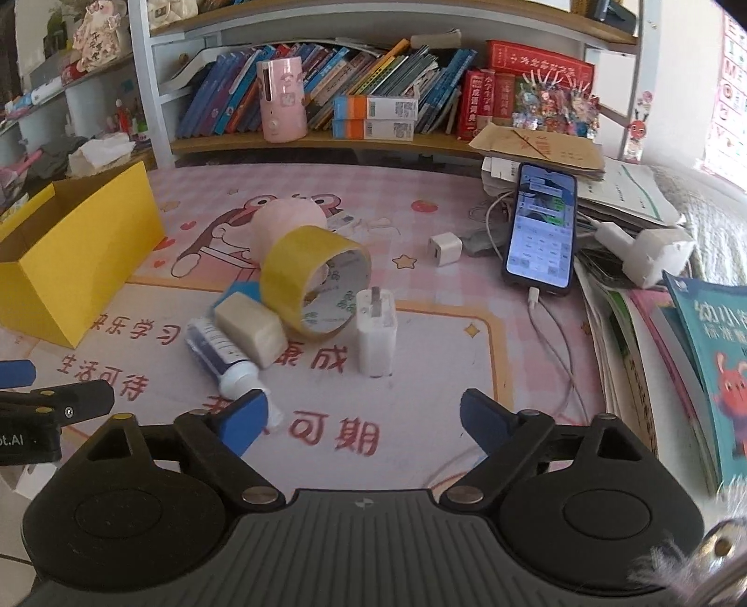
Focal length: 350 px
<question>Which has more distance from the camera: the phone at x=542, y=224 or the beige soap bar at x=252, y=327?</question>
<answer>The phone, I'd say.</answer>
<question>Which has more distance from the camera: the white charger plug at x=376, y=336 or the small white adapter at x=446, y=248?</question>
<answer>The small white adapter, I'd say.</answer>
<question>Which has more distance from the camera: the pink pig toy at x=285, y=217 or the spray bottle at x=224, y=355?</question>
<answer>The pink pig toy, I'd say.</answer>
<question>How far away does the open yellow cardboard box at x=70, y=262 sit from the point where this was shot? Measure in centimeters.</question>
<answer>It's 27cm away.</answer>
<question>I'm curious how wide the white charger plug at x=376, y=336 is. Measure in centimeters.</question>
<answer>About 3cm.</answer>
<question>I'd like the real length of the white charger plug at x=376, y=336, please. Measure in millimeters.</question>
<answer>About 68mm, I think.</answer>
